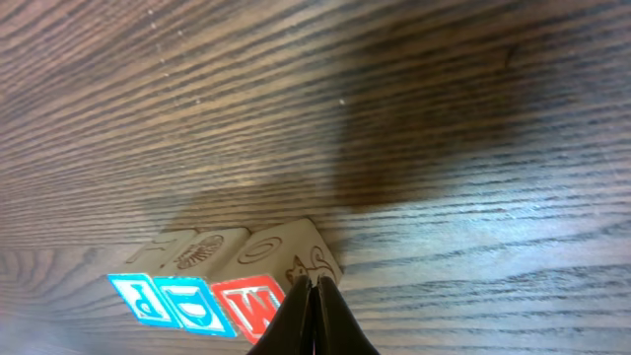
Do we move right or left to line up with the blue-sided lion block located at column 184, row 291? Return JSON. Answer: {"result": "left"}
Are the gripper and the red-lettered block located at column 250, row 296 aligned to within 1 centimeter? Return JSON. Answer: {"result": false}
